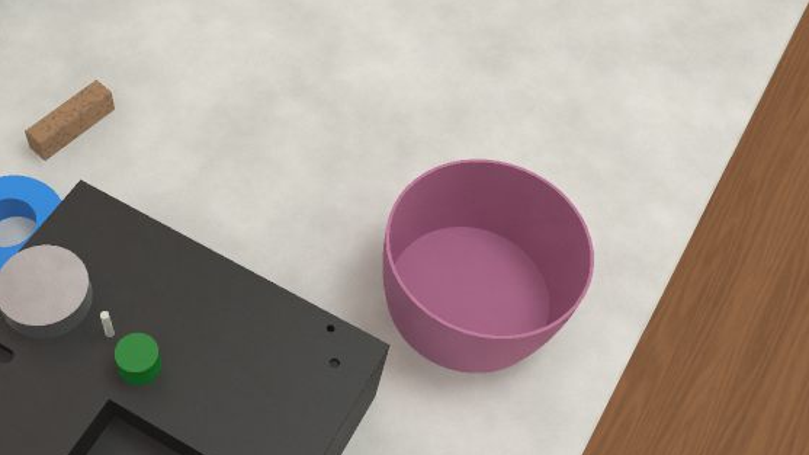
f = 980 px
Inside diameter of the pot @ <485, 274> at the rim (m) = 0.105
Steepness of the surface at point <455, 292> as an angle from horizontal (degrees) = 0
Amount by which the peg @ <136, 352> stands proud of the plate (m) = 0.015
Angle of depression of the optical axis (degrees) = 57
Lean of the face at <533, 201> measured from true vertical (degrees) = 4
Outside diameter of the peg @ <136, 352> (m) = 0.020
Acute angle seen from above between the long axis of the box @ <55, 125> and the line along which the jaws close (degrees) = 46
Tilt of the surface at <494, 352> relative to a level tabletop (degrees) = 86
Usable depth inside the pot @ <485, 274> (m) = 0.056
